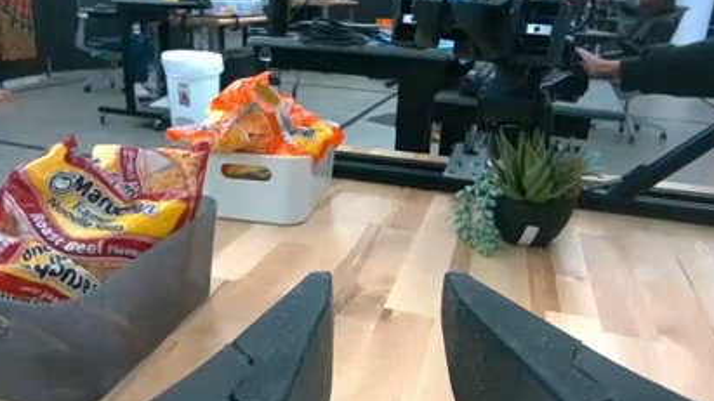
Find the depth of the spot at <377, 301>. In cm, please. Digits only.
48.6
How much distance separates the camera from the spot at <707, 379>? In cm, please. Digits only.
40.6
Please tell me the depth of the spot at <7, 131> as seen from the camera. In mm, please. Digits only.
3935
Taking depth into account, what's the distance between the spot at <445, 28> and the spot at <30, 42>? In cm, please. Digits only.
569.6
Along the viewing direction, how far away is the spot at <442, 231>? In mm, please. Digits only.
635
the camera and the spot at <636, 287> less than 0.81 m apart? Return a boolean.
true
